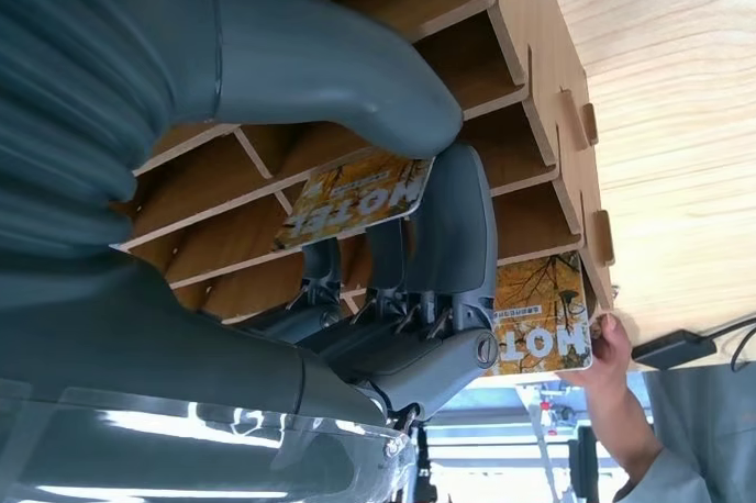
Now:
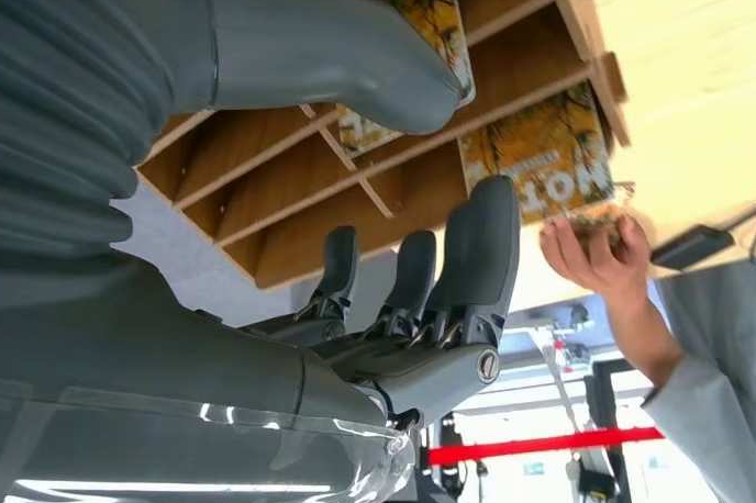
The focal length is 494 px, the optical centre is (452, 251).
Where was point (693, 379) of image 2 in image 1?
[669, 479]
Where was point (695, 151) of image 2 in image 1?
[682, 266]
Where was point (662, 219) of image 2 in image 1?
[644, 320]
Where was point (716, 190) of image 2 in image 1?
[703, 302]
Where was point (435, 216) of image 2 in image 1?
hidden
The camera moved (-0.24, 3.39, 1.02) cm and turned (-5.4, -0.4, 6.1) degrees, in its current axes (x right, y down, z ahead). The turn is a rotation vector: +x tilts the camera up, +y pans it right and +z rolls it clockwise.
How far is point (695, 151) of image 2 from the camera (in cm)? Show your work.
Same point in image 1: (682, 266)
Lens distortion: small
With the camera's turn undone = (682, 266) rotated by (5.4, 0.4, -6.1) degrees = (685, 195)
Parallax in y = 195 - 151 = 44 px
Pixels from centre = 195 - 251 = -56 px
Depth = (focal length * move down - pixels from centre * move ahead) / parallax = (494 * 3.39 - (-56) * 1.02) / 44 = (1674.66 - (-57.12)) / 44 = 1731.78 / 44 = 39.4 cm
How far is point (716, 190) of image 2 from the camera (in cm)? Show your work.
Same point in image 1: (703, 302)
Lens distortion: small
With the camera's turn undone = (703, 302) rotated by (5.4, 0.4, -6.1) degrees = (708, 228)
Parallax in y = 228 - 190 = 38 px
Pixels from centre = 228 - 251 = -23 px
Depth = (focal length * move down - pixels from centre * move ahead) / parallax = (494 * 3.39 - (-23) * 1.02) / 38 = (1674.66 - (-23.46)) / 38 = 1698.12 / 38 = 44.7 cm
